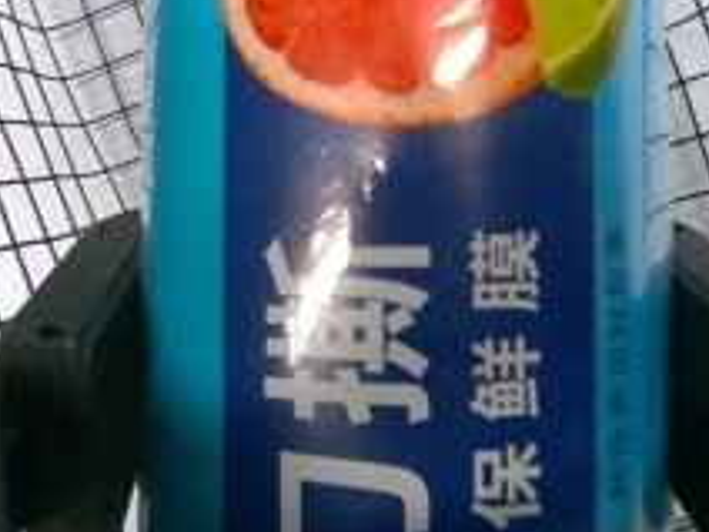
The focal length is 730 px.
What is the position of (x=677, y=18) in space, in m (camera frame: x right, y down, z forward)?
(0.076, -0.059, 0.172)

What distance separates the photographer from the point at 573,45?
0.184 feet

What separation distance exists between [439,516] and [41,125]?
14.9cm

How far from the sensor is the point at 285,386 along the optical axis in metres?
0.06

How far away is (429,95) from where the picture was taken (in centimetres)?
5.4

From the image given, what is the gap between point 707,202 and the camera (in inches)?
7.02

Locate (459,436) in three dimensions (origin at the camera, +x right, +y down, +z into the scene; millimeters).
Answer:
(8, 13, 57)

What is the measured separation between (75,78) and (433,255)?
16.1cm

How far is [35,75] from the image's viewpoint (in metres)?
0.17

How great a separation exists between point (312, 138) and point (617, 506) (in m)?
0.04

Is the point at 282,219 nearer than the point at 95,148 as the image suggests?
Yes

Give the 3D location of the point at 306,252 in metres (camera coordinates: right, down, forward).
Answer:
(-0.004, -0.001, 0.056)

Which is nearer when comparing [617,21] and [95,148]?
[617,21]

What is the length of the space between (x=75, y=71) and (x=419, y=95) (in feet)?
0.52

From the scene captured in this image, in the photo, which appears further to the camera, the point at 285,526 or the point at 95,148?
the point at 95,148

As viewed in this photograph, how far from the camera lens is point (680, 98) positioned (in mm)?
176

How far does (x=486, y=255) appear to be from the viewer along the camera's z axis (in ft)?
0.18

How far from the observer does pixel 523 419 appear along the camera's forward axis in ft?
0.19

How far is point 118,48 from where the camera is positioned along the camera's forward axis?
18.4cm

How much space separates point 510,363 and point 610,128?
2.0 centimetres
